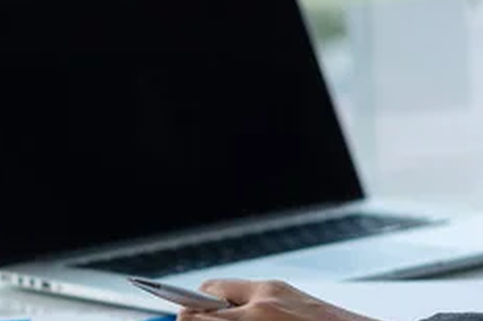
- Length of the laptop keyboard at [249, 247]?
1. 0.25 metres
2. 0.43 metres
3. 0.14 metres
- 1
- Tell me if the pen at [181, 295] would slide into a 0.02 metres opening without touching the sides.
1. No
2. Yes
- 2
